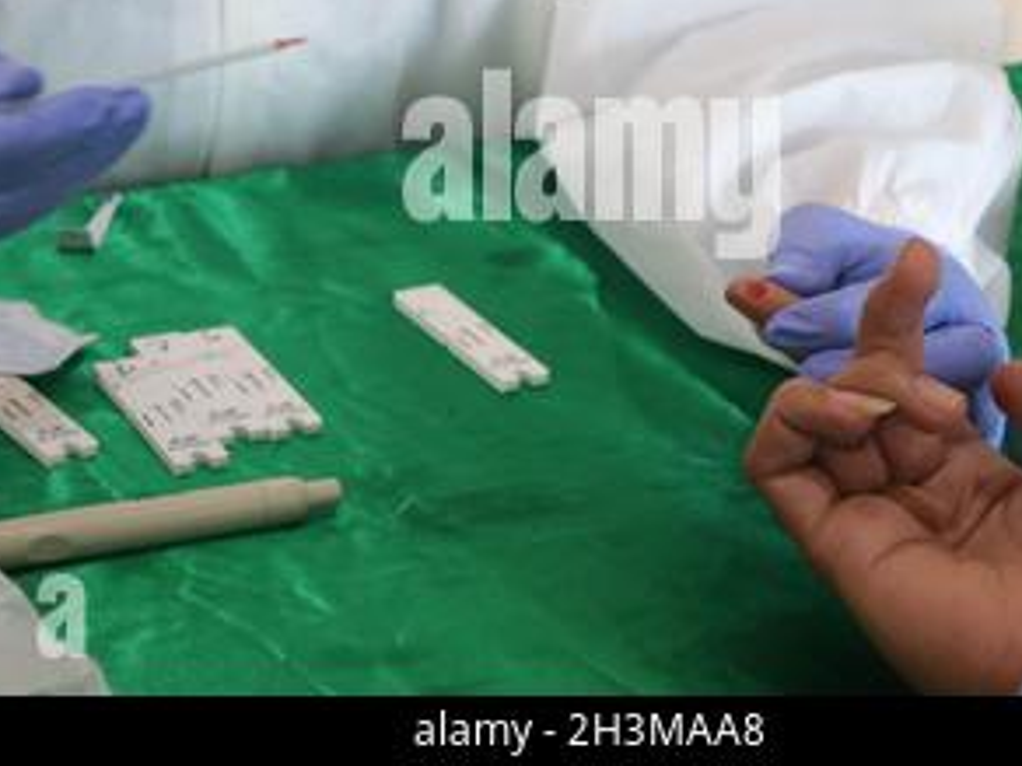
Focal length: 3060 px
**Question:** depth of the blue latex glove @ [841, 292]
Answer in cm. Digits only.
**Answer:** 98.1

